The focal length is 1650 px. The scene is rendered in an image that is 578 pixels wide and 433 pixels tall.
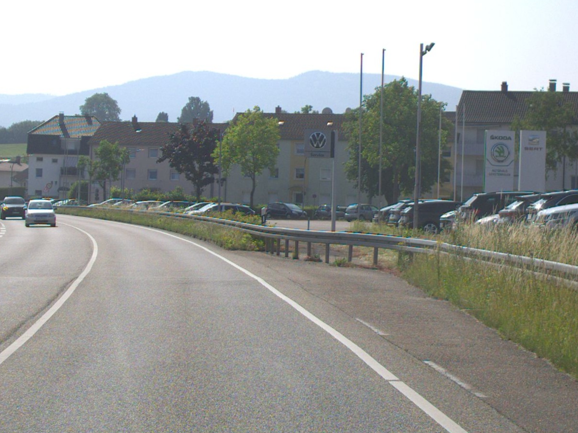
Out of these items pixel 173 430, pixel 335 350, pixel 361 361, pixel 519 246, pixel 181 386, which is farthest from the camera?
pixel 519 246

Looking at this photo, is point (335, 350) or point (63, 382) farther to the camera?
point (335, 350)

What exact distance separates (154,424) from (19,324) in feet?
30.9

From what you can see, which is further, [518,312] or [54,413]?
[518,312]

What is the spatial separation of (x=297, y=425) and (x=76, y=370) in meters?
4.10

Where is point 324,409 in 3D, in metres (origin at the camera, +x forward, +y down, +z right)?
(12.47, 1.45, 0.27)

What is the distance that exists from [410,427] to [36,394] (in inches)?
132

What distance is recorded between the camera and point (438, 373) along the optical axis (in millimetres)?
15334

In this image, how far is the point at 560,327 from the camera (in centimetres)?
1807

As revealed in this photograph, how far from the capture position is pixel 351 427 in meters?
11.5

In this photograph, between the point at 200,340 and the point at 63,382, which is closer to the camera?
the point at 63,382

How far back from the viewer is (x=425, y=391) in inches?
541

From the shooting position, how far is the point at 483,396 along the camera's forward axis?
13.5 metres

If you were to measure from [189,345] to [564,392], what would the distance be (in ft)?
16.7

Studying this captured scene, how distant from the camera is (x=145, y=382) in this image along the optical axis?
14246 mm

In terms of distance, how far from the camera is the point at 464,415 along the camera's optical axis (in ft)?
39.8

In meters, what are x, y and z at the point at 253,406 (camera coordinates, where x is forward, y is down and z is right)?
(12.60, 1.44, -0.27)

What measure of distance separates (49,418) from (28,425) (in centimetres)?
38

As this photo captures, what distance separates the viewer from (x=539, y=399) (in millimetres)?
13503

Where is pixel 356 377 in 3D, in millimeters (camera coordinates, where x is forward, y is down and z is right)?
(14746, 1429, 605)

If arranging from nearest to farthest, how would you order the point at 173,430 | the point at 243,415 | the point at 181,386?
the point at 173,430 → the point at 243,415 → the point at 181,386

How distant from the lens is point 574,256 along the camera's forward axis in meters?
22.5

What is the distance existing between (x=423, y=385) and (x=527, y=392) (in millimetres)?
887
